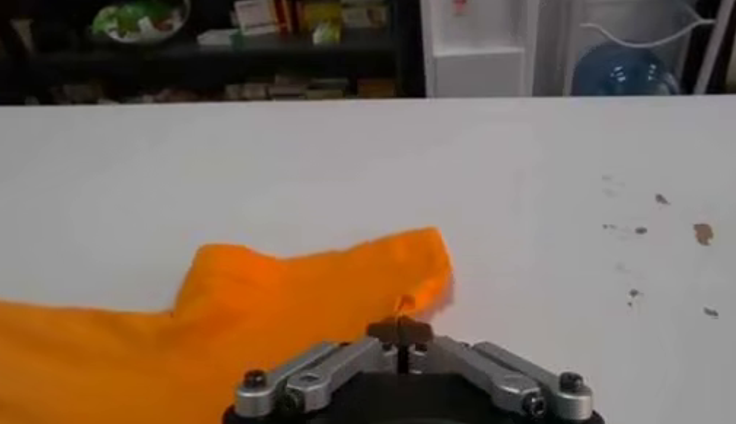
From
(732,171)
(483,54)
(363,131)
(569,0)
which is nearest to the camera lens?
(732,171)

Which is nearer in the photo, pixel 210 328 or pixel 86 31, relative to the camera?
pixel 210 328

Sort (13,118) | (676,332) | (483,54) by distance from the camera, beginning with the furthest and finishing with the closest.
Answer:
(483,54) → (13,118) → (676,332)

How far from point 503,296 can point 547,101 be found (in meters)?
0.199

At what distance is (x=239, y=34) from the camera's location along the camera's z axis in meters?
1.604

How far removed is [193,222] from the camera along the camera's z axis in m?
0.316

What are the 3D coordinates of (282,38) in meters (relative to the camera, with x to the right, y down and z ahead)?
(-0.275, -0.556, 1.556)

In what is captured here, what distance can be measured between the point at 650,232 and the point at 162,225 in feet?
0.959

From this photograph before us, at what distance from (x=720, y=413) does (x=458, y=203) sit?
0.526 feet

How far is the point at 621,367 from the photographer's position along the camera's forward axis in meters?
0.196

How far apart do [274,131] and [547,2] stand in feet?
4.412

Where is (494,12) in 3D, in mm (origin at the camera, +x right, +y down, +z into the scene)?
(320, -502, 1213)

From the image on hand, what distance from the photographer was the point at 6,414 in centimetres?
22.2

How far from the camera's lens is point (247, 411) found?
149mm

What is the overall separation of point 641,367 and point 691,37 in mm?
1352

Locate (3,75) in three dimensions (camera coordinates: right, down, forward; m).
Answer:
(-1.385, -0.520, 1.845)

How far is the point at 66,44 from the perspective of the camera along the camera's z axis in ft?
5.707

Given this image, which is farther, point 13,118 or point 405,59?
point 405,59

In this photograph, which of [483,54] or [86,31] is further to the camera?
[86,31]

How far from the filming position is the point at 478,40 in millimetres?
1262

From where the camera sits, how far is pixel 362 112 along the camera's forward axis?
1.305ft

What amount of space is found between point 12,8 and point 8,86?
33.3 centimetres

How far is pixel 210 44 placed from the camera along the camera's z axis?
157.8 cm
